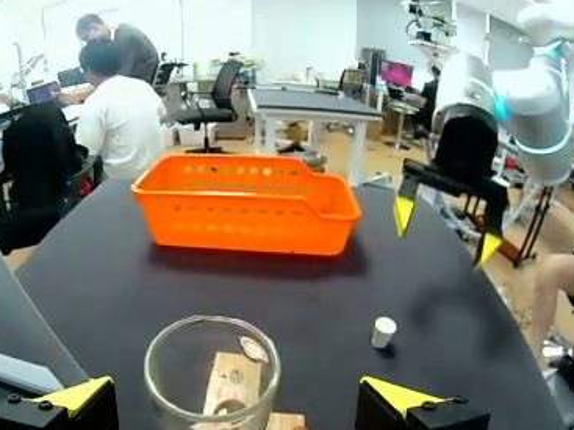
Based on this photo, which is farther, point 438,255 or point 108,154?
point 108,154

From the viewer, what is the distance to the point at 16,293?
16.2cm

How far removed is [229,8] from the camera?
14.001ft

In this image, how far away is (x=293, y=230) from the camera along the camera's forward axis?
0.418 metres

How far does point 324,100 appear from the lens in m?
1.971

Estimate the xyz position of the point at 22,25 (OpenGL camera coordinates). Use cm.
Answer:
(-438.1, 366.9, -377.4)

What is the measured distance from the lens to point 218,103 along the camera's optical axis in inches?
111.61

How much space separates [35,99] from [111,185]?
5.277 ft

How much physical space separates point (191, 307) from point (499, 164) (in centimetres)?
456.3

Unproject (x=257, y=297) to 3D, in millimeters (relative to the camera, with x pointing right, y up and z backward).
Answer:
(-32, -92, -360)

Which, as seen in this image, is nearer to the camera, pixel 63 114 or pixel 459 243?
pixel 459 243

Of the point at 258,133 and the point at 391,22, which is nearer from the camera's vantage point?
the point at 258,133

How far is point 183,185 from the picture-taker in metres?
0.525

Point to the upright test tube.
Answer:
(210, 410)

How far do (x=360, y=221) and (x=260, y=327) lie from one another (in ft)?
0.947

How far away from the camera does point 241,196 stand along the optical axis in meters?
0.387

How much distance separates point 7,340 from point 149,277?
0.193 m

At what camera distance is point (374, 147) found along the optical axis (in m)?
4.006
